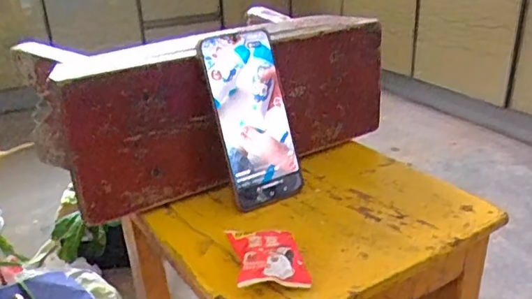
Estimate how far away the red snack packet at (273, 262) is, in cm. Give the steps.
Opposite edges: (237, 278), (312, 279)
Actual size parallel to the image plane ≈ 5.7 cm
Size in the image = √((312 − 237)² + (279 − 278)²) = 75 px
Focal length ≈ 520 px
Depth = focal length × actual size ÷ size in the image = 520 × 5.7 ÷ 75 = 39.5 cm
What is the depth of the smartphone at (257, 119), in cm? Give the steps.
Opposite edges: (229, 33), (272, 202)
Actual size parallel to the image plane ≈ 16.6 cm
Size in the image = √((272 − 229)² + (202 − 33)²) = 174 px
Depth = focal length × actual size ÷ size in the image = 520 × 16.6 ÷ 174 = 49.6 cm
